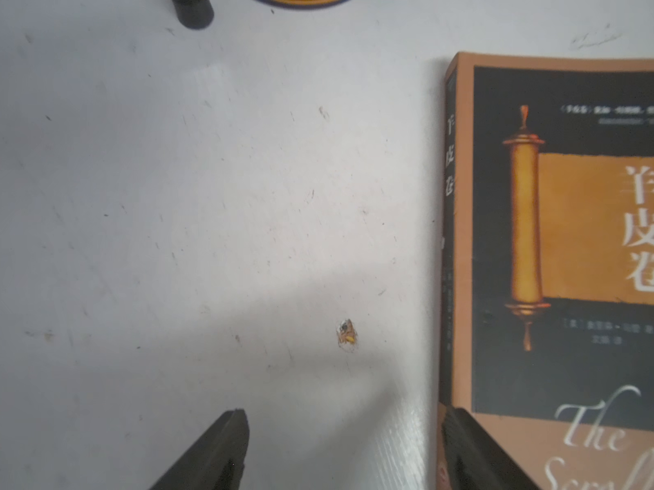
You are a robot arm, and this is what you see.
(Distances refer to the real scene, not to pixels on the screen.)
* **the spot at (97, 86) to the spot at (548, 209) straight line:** 22.5 cm
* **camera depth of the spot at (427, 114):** 15.2 cm
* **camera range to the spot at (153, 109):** 13.7 cm
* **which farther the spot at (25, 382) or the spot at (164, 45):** The spot at (164, 45)
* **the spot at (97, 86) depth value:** 13.9 cm
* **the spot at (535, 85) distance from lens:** 13.7 cm
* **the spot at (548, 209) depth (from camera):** 12.7 cm
